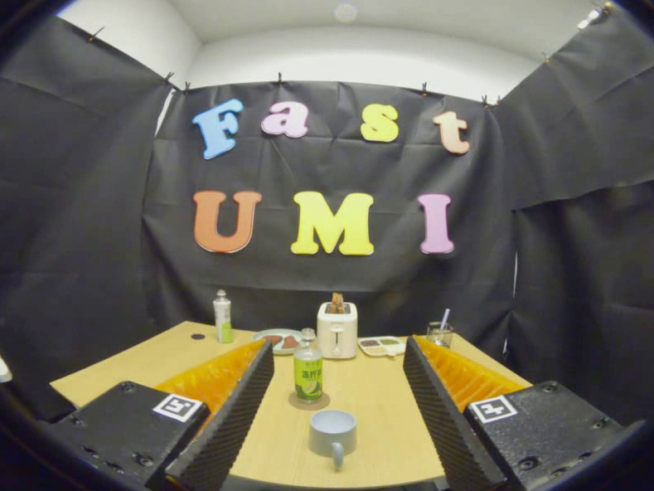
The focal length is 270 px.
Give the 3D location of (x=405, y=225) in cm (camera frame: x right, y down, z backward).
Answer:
(33.3, -9.8, -109.7)

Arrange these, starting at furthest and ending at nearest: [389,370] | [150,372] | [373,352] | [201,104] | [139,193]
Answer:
1. [201,104]
2. [139,193]
3. [373,352]
4. [389,370]
5. [150,372]

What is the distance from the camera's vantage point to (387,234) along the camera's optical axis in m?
1.093

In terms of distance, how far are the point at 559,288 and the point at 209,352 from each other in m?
1.313

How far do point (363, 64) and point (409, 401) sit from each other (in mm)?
1752

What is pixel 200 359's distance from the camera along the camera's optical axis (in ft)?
2.144

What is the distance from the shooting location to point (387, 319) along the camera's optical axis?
1.060 metres

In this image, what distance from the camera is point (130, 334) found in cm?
83.0

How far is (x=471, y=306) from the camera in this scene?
3.512 feet

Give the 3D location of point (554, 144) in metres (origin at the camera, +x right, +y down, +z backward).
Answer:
(0.954, -0.484, -0.731)

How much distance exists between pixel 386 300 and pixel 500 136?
3.824 ft

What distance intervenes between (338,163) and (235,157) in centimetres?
47.3

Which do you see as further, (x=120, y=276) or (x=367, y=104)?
(x=367, y=104)

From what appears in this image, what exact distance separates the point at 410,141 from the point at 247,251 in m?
0.938

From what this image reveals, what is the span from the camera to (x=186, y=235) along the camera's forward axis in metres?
1.059

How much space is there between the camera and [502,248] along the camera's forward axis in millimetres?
1069

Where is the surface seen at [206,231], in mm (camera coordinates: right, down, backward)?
(-517, -63, -1065)

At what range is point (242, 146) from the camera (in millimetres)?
1114

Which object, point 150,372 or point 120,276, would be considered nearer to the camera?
point 150,372

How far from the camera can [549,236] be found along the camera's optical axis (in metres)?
0.823

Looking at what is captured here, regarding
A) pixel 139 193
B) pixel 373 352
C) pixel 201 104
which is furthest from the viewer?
pixel 201 104

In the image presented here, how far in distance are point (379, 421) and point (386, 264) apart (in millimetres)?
753

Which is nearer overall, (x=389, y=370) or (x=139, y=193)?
(x=389, y=370)
